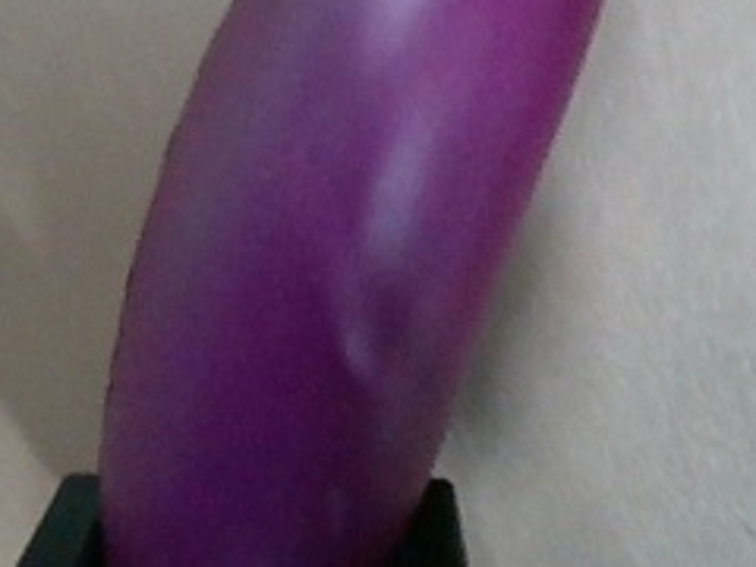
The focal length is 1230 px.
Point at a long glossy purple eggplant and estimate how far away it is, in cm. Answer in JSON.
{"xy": [366, 127], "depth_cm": 11.9}
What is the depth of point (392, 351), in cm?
12.5
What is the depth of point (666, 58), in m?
0.16
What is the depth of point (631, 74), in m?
0.16
